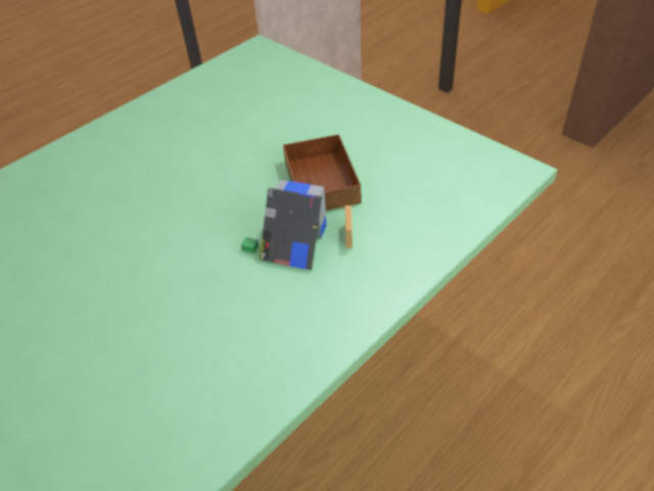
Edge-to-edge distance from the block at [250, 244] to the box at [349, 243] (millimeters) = 149
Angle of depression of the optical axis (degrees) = 46
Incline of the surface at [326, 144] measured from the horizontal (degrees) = 90
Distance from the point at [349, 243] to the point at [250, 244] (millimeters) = 166
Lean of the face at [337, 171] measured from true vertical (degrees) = 90
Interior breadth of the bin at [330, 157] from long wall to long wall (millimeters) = 107
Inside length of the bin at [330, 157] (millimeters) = 152
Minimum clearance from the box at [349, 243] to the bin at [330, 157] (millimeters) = 43
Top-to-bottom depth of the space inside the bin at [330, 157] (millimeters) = 41
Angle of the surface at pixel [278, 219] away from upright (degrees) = 38
